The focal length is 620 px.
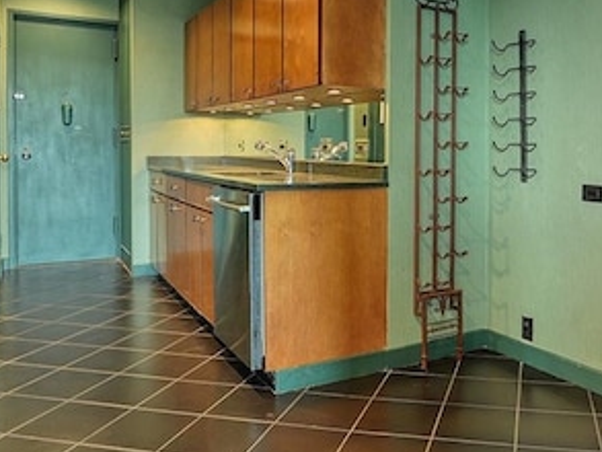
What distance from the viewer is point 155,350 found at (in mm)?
3742

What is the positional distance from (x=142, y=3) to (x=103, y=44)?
943mm

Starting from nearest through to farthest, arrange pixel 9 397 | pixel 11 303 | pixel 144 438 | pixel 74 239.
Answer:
pixel 144 438 → pixel 9 397 → pixel 11 303 → pixel 74 239

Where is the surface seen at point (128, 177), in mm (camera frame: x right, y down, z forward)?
(-1428, -449, 5783)

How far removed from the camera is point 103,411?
296 centimetres

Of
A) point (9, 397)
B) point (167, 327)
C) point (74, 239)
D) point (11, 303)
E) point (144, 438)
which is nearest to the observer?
point (144, 438)

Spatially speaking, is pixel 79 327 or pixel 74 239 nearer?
pixel 79 327

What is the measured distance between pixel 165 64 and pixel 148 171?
3.09 ft

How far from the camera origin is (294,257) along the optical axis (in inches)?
120

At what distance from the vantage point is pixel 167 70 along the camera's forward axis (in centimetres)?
568

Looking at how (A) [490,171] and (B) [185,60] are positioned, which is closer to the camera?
(A) [490,171]

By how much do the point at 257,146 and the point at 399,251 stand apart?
2532 millimetres

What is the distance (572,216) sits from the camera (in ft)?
9.15

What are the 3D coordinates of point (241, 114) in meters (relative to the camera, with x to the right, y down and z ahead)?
(-0.50, -1.01, 5.69)

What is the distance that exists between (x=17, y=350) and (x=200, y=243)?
1059 mm

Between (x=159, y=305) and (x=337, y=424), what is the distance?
2340 mm

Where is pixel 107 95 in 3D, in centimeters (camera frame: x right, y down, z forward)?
(-179, -128, 637)

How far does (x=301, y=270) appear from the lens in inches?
120

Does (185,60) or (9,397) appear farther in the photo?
(185,60)

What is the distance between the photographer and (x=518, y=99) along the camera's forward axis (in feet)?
10.1

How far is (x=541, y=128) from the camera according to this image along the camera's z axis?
294 cm

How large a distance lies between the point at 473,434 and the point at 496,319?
3.42 ft

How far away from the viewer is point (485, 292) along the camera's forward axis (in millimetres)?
3395
